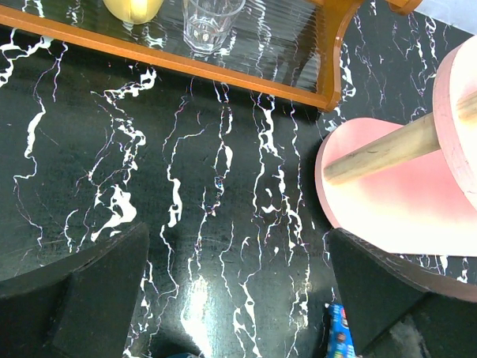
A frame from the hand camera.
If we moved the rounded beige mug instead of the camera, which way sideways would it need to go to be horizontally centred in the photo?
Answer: right
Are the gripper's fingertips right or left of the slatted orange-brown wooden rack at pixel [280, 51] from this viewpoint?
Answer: left
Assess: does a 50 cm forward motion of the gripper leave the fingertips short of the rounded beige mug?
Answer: no
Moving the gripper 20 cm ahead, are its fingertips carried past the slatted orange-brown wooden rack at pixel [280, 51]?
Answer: no
